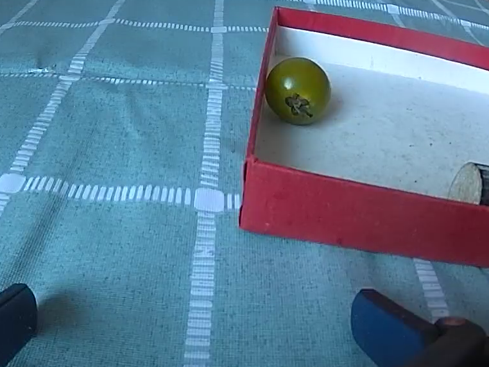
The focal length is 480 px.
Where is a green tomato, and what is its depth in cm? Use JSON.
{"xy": [296, 86], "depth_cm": 23.1}
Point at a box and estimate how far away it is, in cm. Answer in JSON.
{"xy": [420, 106], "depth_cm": 27.4}
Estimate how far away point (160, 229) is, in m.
0.189
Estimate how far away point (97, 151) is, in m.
0.229
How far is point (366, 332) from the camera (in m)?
0.129
